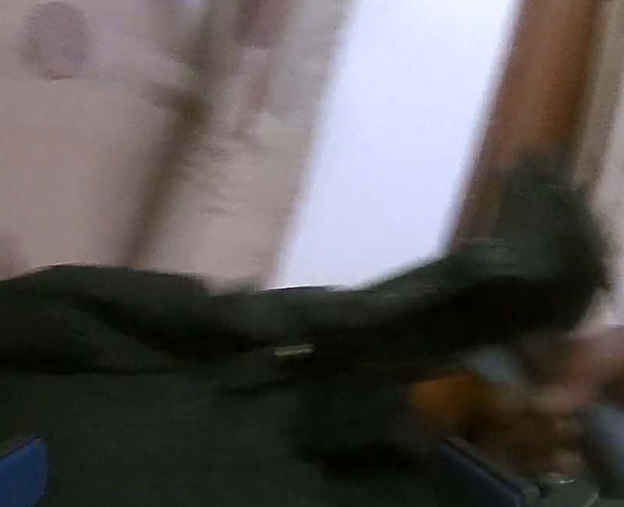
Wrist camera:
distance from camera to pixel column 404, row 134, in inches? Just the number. 37.2
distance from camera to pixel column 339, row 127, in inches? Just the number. 32.4
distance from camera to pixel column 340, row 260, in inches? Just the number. 35.6
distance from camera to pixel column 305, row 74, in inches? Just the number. 28.4
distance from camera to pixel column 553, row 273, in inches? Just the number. 9.6
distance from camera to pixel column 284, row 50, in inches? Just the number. 26.9
